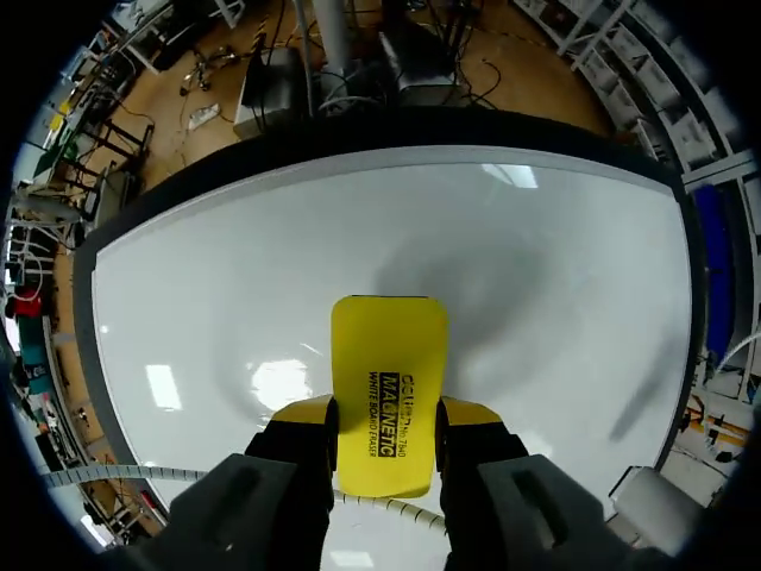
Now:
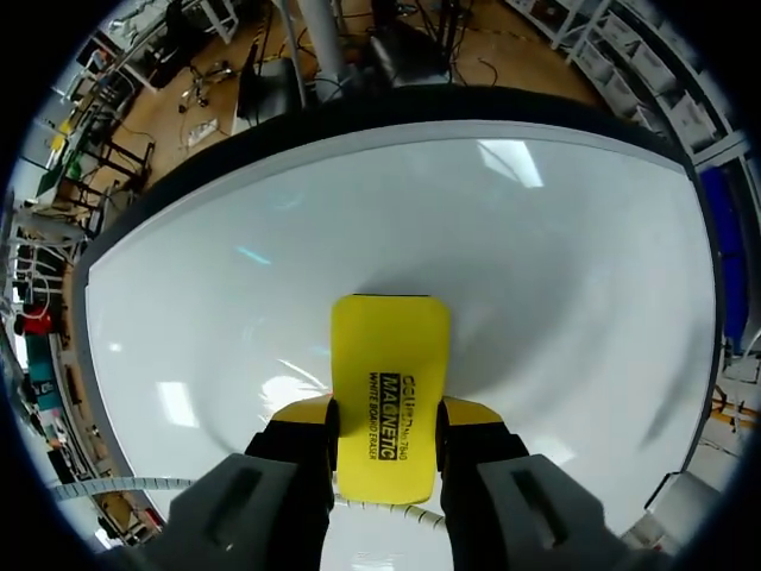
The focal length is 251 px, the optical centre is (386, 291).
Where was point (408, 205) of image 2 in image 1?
[416, 220]
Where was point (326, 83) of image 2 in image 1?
[332, 77]
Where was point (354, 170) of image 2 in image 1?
[370, 185]
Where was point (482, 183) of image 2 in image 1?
[479, 204]
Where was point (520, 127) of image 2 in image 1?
[519, 154]
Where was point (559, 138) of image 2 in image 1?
[553, 163]
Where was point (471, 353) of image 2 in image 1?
[461, 347]
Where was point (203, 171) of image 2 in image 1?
[224, 170]
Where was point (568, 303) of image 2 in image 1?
[546, 311]
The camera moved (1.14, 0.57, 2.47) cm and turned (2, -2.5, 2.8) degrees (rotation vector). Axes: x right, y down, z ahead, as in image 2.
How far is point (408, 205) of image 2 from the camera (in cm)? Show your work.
In image 1: (416, 220)
Lens distortion: small
Without the rotation = (416, 220) rotated by (-2, 2.5, -2.8) degrees = (424, 227)
Disparity in y = 227 - 205 = 22 px
Pixels from centre = 227 - 291 = -64 px
Depth = (focal length · move down - pixels from centre · move ahead) / disparity = (251 · 0.57 - (-64) · 2.47) / 22 = (143.07 - (-158.08)) / 22 = 301.15 / 22 = 13.7 cm
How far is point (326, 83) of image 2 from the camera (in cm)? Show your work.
In image 1: (332, 77)
Lens distortion: too large to triangulate
Estimated depth ≈ 63.3 cm
